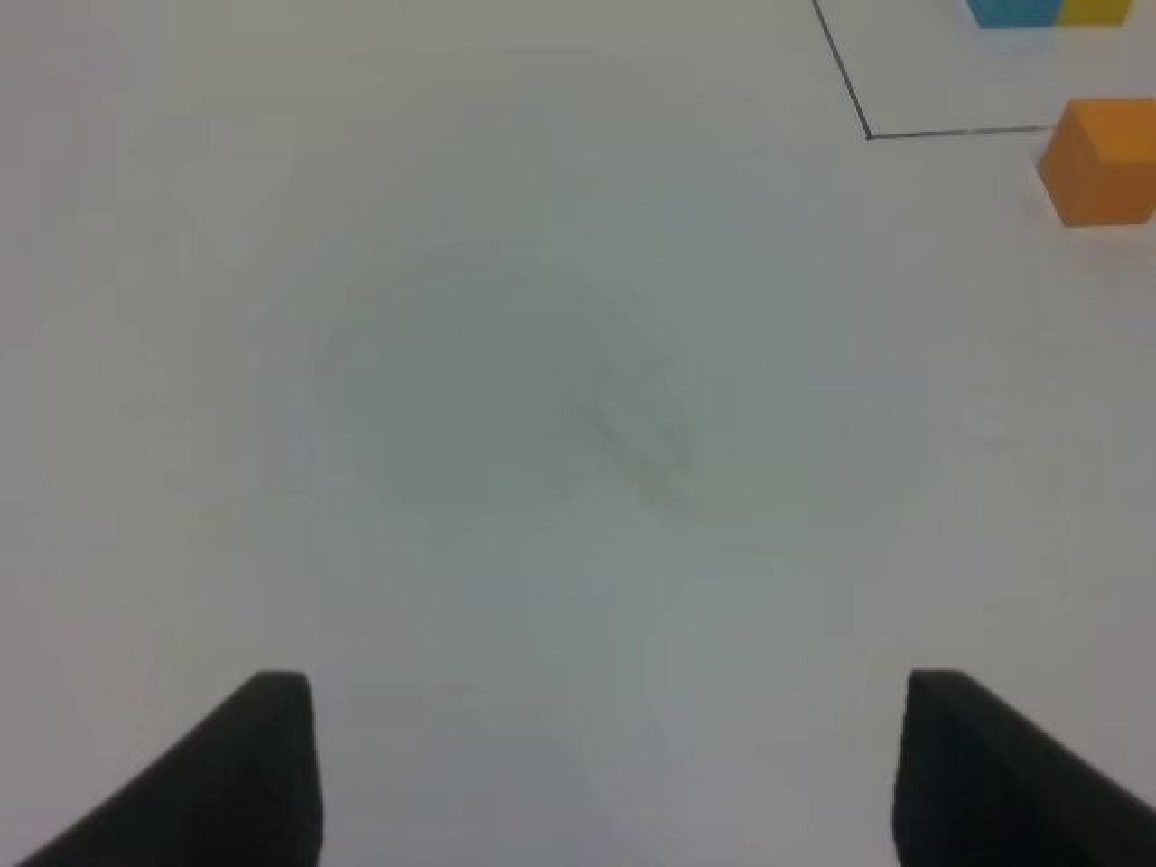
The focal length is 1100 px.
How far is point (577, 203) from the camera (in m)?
0.499
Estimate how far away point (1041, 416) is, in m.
0.437
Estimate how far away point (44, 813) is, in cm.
33.9
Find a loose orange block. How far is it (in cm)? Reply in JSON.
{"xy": [1100, 161], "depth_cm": 47.5}
